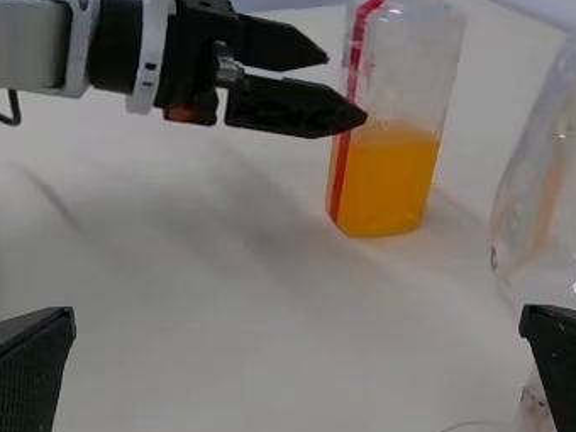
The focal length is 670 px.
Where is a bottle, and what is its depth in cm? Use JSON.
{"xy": [404, 36], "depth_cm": 31.5}
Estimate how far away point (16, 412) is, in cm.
7.8
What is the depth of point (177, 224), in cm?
39.1
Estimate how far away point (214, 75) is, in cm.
32.8
